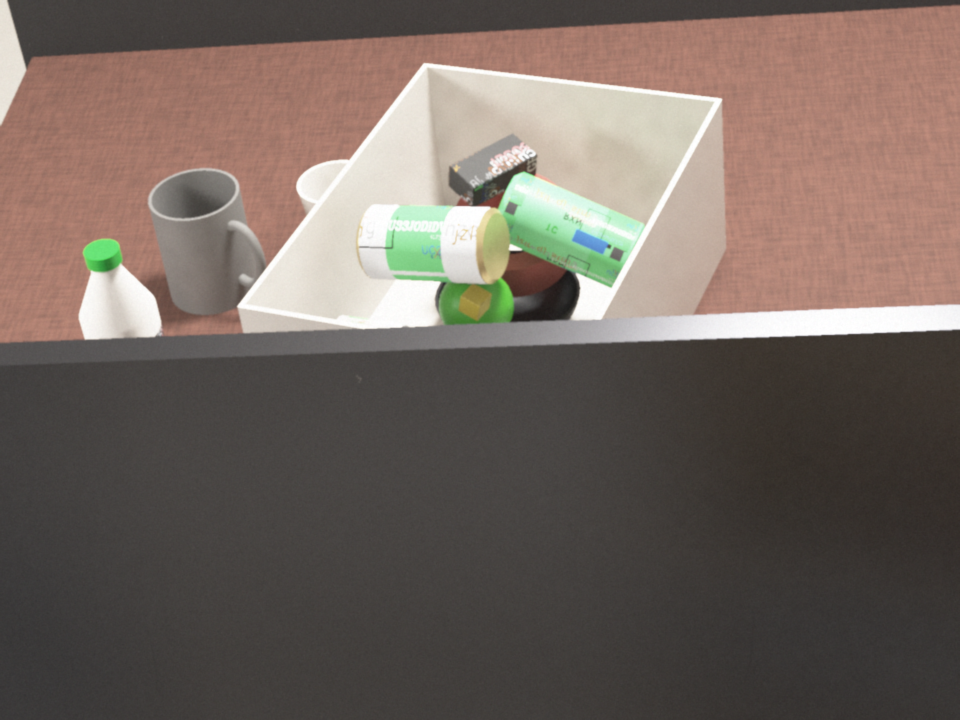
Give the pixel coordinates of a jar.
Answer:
[568, 229]

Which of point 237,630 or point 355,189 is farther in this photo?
point 355,189

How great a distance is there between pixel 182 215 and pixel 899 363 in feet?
3.55

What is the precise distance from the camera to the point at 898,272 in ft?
6.23

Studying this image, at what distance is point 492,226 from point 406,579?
62.1cm

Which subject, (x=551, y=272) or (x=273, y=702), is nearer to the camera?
(x=273, y=702)

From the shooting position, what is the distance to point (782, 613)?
3.787ft

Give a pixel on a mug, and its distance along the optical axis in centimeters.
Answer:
(207, 244), 190.8 centimeters

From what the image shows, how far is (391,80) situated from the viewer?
2270 mm

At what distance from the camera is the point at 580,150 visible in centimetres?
194.5

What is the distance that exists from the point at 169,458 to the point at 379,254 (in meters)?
0.66

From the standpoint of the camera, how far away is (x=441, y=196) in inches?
80.32

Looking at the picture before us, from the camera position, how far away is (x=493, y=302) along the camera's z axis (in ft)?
5.80

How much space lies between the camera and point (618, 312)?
5.435 feet

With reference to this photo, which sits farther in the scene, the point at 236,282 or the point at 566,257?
the point at 236,282

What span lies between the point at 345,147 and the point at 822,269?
55.5cm

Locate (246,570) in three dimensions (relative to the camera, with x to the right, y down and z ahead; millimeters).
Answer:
(-135, 122, 1161)

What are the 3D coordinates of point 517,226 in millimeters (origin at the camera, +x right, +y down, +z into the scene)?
(33, -119, 1788)

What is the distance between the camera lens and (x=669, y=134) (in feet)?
6.21
